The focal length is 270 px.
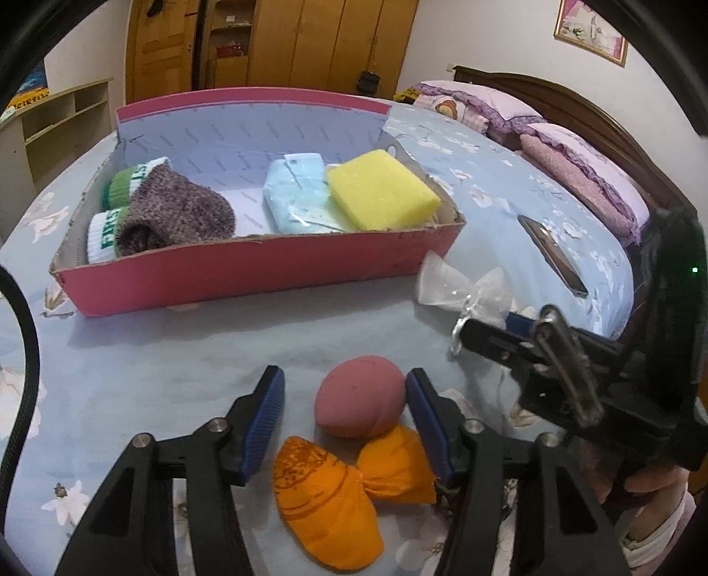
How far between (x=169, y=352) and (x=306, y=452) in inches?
3.58

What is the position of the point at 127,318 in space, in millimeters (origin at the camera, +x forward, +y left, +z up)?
(129, 133, -10)

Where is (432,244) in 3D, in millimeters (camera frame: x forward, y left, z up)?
(178, -63, 41)

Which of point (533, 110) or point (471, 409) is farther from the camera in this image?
point (533, 110)

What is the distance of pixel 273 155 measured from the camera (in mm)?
245

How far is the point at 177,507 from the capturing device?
77 millimetres

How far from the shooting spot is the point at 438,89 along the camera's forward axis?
1107mm

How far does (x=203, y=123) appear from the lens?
187 mm

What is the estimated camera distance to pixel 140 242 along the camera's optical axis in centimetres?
10.8

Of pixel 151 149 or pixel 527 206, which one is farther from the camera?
pixel 527 206

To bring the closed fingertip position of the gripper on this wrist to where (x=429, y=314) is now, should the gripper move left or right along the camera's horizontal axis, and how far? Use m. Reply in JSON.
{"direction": "right", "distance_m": 0.059}

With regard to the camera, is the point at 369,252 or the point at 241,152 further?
the point at 241,152

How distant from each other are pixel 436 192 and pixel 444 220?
3.4cm

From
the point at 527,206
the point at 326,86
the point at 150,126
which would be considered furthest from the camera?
the point at 326,86

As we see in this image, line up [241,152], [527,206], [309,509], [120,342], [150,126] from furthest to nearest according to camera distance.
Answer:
[527,206] → [241,152] → [150,126] → [120,342] → [309,509]

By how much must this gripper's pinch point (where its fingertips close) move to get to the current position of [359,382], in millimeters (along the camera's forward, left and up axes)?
(-25, -7, 3)

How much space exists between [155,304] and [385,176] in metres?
0.173

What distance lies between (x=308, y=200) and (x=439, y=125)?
94.9 cm

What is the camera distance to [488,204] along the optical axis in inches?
12.44

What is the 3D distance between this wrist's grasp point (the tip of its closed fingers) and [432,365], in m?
0.060

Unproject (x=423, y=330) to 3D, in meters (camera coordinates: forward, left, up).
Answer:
(0.168, -0.052, -0.018)

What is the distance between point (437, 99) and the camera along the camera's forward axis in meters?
1.125

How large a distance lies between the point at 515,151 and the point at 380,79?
217.6 cm

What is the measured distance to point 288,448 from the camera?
0.096 metres

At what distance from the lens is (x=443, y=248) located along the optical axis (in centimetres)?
18.9

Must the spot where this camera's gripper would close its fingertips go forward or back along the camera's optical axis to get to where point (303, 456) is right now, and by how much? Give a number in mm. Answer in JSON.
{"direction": "back", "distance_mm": 38}

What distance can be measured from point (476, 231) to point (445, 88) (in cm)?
143.4
